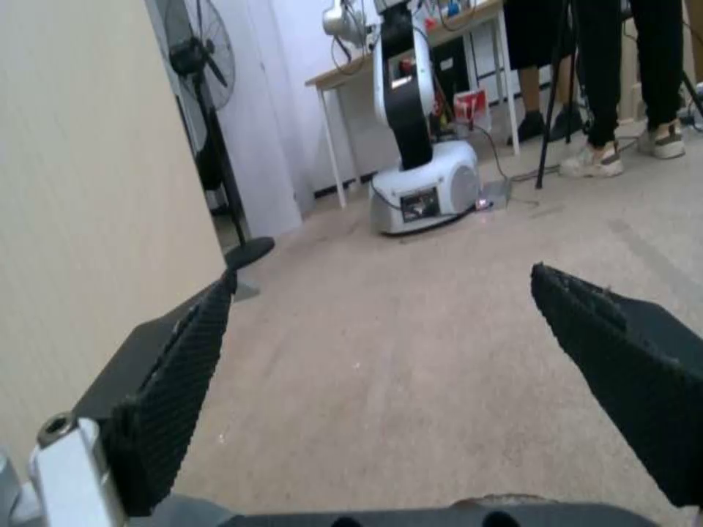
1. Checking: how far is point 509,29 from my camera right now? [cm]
Roughly 251.4 cm from the viewpoint.
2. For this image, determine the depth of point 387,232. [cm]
Looks like 187.9 cm.
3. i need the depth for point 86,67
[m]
The depth is 1.217 m.
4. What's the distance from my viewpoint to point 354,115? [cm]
I'd estimate 304.1 cm.
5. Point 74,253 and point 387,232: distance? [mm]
Around 1314 mm.
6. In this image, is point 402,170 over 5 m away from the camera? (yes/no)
No
